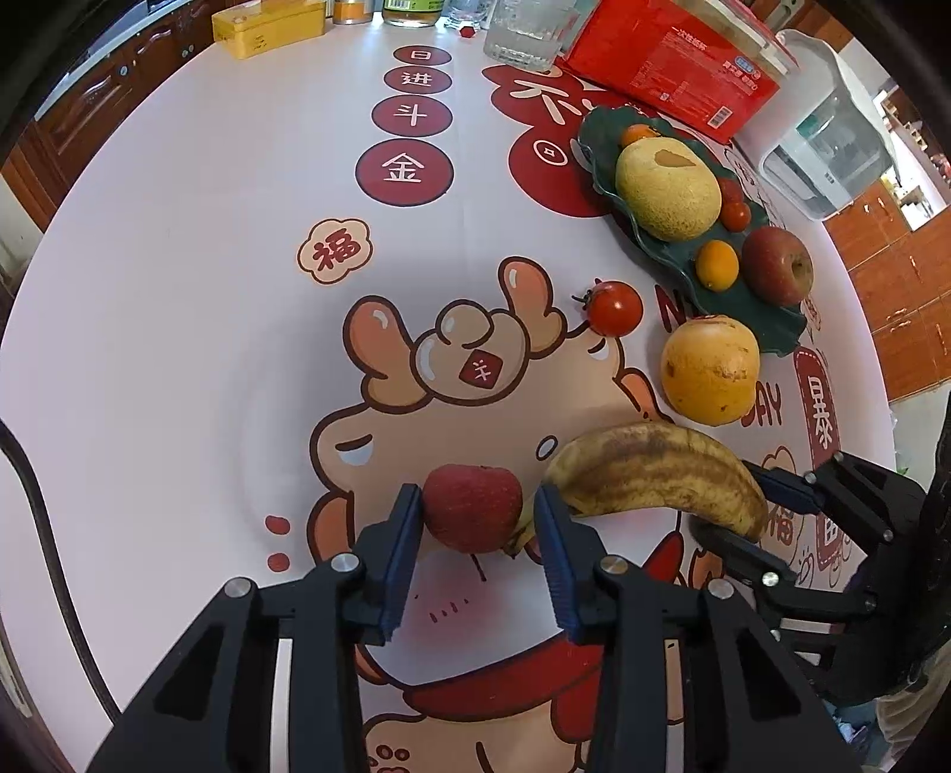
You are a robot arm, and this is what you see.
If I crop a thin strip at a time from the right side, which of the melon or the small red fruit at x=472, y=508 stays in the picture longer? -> the small red fruit
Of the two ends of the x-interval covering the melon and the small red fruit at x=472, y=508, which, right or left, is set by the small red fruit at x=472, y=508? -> left
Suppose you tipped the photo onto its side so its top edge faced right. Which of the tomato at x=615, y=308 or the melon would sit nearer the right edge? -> the melon
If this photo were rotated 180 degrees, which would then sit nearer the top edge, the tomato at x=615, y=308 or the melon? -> the tomato
